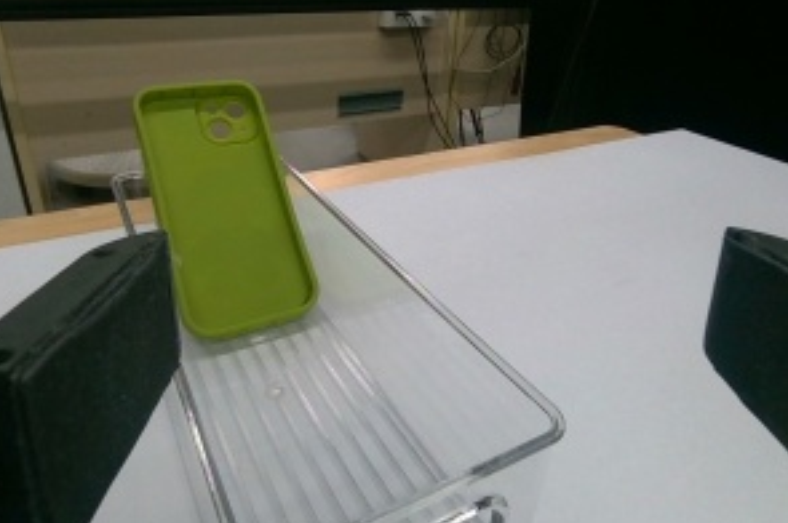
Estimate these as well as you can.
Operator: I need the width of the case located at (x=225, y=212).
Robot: About 0.074 meters.
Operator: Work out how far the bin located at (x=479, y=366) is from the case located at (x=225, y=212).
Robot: About 0.187 meters.
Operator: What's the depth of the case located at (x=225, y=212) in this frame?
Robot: About 0.333 meters.
